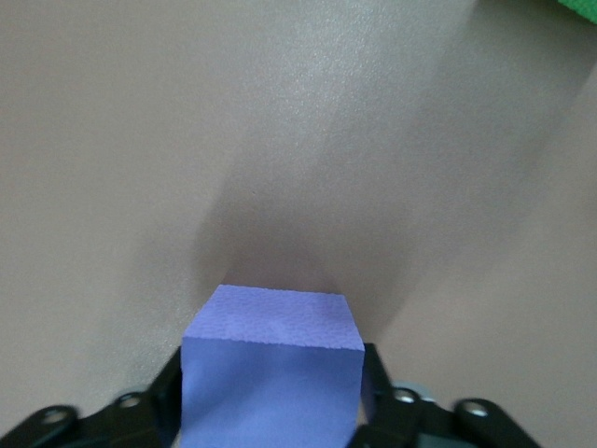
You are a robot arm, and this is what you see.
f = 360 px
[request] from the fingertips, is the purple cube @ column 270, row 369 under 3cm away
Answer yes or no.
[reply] no
